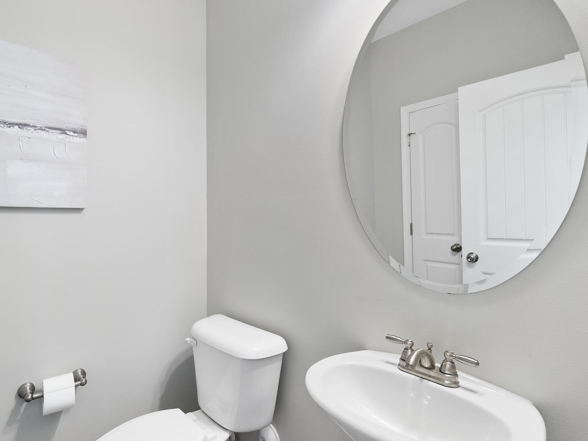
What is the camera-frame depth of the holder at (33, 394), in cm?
120.6
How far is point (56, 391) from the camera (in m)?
1.14
